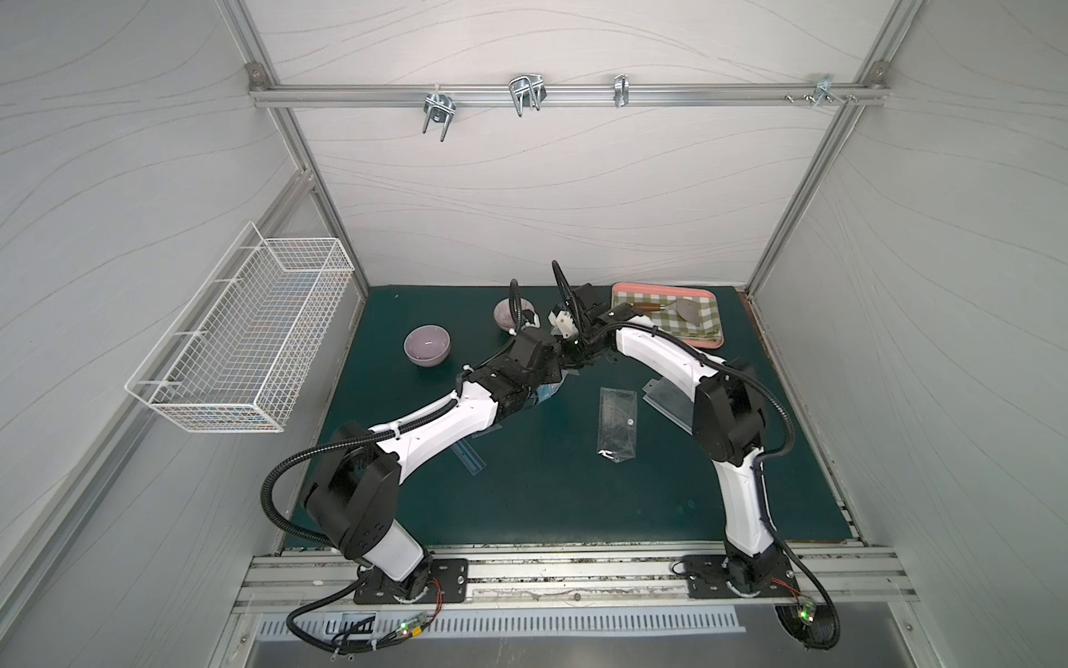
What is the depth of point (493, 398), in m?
0.59
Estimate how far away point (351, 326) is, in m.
1.18
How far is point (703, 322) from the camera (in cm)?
114.8
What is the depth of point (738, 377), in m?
0.56
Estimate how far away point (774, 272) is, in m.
1.19
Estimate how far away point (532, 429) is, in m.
0.95
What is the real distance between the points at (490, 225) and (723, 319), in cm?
70.4
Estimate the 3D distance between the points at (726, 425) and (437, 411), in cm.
38.6
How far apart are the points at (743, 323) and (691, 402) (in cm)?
71.9
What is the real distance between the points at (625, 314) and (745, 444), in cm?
27.4
